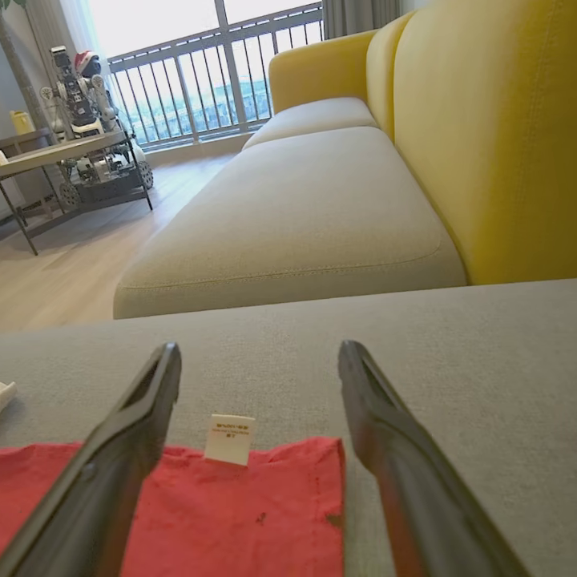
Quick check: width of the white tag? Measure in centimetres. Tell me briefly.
Somewhere near 3.0 centimeters.

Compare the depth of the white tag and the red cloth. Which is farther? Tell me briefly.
The white tag, by depth.

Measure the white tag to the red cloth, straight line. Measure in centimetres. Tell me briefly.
5.1 centimeters or so.

